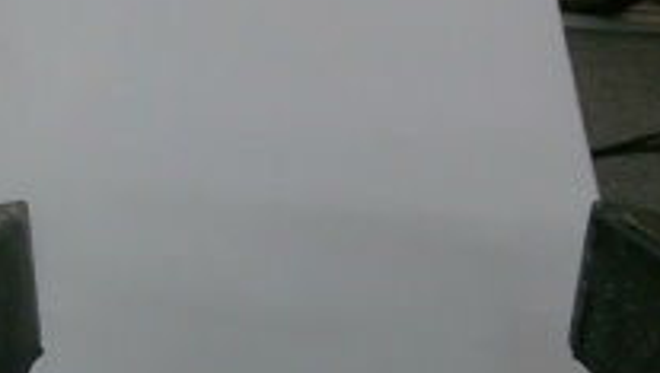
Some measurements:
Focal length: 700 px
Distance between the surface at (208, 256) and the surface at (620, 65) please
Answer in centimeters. 118.7 centimeters
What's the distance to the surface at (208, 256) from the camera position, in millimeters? 148 millimeters
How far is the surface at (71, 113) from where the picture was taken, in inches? 7.0 inches
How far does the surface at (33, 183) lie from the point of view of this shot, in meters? 0.161 meters
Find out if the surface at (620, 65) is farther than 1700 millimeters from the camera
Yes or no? No
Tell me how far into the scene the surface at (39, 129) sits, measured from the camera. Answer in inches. 6.8 inches
